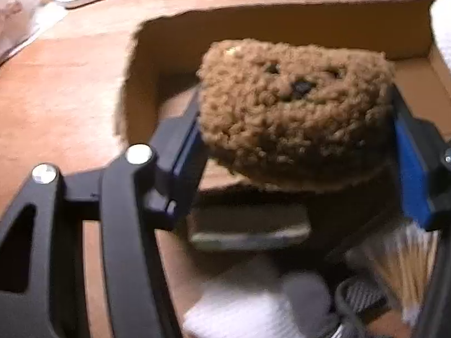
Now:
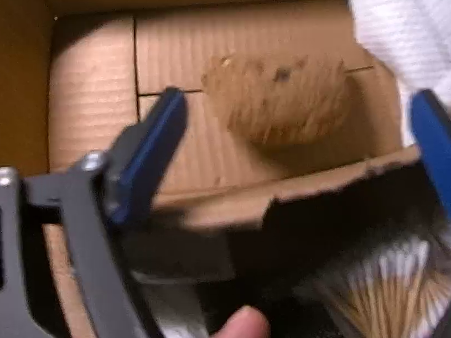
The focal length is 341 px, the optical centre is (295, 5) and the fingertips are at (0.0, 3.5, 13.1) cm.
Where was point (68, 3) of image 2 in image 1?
[171, 67]
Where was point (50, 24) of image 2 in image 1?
[156, 81]
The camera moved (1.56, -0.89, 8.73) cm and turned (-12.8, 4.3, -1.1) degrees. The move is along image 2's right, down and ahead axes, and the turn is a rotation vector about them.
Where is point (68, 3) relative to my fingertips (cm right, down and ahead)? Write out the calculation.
Match in image 1: (171, 67)
Lens distortion: too large to triangulate
Estimated depth ≈ 17.2 cm
Right of the camera ≈ -13.7 cm
Down from the camera ≈ -0.1 cm
Offset = (right, down, depth) − fingertips = (-13.7, -0.1, 17.2) − (0.0, 3.5, 13.1) = (-13.7, -3.6, 4.1) cm
If I closed now, would that point be between the fingertips? no
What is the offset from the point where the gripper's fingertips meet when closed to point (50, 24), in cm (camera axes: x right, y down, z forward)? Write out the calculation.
Match in image 1: (156, 81)
Lens distortion: too large to triangulate
Estimated depth ≈ 16.7 cm
Right of the camera ≈ -14.9 cm
Down from the camera ≈ 1.1 cm
Offset = (right, down, depth) − fingertips = (-14.9, 1.1, 16.7) − (0.0, 3.5, 13.1) = (-14.9, -2.4, 3.6) cm
If I closed now, would that point be between the fingertips? no
